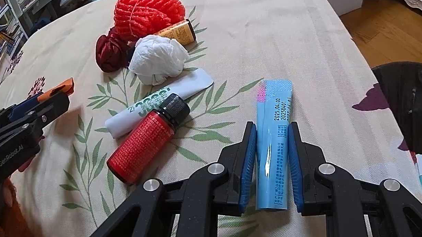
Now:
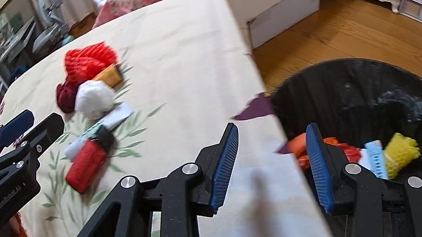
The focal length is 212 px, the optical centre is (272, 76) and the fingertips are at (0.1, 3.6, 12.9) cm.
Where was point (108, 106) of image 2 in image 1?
[177, 70]
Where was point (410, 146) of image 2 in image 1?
out of view
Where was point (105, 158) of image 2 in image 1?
[171, 140]
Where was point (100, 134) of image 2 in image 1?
[171, 106]
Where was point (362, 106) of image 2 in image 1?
out of view
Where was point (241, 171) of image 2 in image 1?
[369, 167]
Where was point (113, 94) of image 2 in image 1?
[186, 57]
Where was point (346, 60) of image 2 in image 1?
[418, 65]
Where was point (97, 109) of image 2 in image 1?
[161, 72]
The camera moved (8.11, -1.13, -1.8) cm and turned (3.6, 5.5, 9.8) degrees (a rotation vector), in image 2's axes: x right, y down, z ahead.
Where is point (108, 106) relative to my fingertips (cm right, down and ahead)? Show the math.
Same point in image 1: (177, 70)
Lens distortion: too large to triangulate
Depth ≈ 17.2 cm
Right of the camera ≈ -17.3 cm
Down from the camera ≈ 3.1 cm
From the fingertips = (right, down, depth) - fingertips = (-17.3, 3.1, 17.2) - (0.1, 3.6, 12.9) = (-17.4, -0.5, 4.3) cm
Is that point where the fingertips would close? no
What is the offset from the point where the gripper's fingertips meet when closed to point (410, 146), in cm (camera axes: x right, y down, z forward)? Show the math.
Same point in image 1: out of view, so can't triangulate
Depth ≈ 24.4 cm
Right of the camera ≈ 19.7 cm
Down from the camera ≈ 10.0 cm
From the fingertips = (right, down, depth) - fingertips = (19.7, 10.0, 24.4) - (0.1, 3.6, 12.9) = (19.6, 6.4, 11.5) cm
Is that point where the fingertips would close? no
